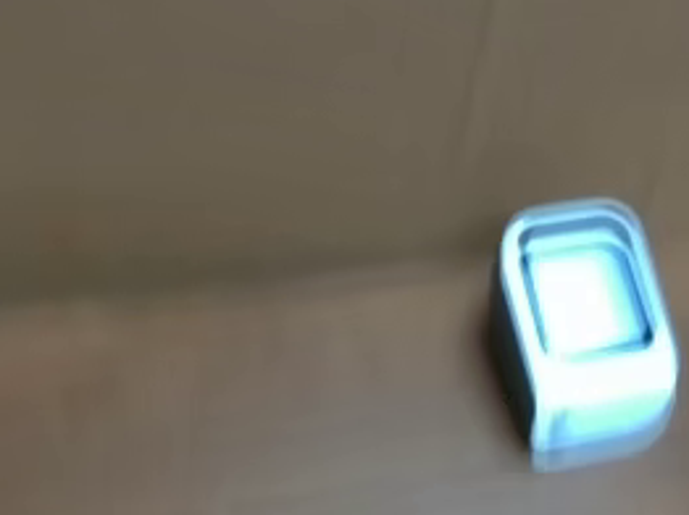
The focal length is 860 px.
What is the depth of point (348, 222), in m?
0.581
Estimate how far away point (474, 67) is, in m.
0.493
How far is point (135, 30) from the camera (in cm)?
44.3
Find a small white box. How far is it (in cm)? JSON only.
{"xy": [582, 340], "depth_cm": 49.3}
